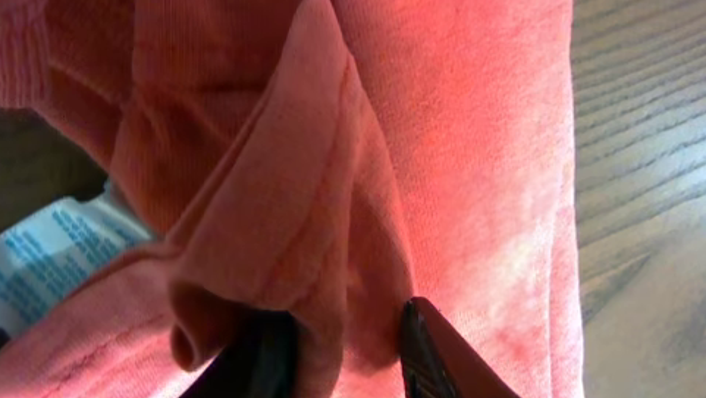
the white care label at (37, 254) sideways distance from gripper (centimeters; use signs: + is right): -5.8
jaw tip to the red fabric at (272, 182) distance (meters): 0.036
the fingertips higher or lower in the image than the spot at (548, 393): higher
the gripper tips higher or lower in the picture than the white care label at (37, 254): lower
